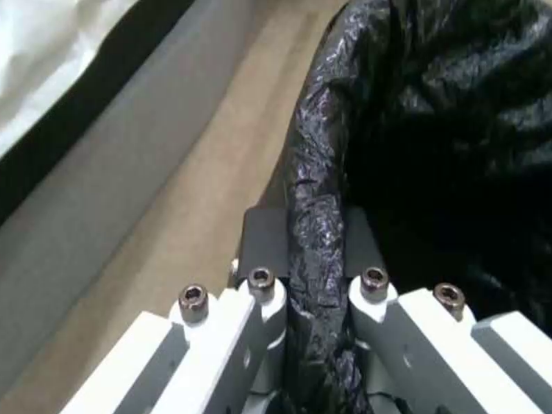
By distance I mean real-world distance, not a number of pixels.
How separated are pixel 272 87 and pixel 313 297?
0.822m

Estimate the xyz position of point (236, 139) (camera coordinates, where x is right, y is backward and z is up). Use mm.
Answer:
(-92, -770, 116)

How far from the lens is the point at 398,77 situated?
0.492 ft

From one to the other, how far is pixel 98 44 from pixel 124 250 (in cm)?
28.9

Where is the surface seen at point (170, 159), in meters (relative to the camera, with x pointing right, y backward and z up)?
(-0.221, -0.700, 0.074)

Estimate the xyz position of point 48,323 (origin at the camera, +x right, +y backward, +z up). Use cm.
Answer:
(-34.5, -50.6, -13.2)

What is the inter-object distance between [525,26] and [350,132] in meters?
0.086

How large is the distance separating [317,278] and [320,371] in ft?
0.062

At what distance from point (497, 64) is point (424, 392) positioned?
0.123m

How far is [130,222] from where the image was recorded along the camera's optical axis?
24.59 inches

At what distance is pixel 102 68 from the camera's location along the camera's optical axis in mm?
508

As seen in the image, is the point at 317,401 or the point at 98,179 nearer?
the point at 317,401

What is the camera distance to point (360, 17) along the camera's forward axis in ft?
0.431

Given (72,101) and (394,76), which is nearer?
(394,76)

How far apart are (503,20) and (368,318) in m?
0.122

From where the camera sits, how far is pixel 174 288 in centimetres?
56.0

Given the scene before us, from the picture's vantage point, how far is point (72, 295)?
1.756 ft

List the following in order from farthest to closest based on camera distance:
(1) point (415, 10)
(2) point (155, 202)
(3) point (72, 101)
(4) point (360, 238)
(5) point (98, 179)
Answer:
(2) point (155, 202), (5) point (98, 179), (3) point (72, 101), (1) point (415, 10), (4) point (360, 238)

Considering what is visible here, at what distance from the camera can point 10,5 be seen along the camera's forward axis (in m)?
0.313

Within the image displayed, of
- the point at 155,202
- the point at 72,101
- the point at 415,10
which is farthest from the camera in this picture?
the point at 155,202

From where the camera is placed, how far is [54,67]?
14.53 inches

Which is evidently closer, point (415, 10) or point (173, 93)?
point (415, 10)

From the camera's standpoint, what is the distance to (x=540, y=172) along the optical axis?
16.7 centimetres
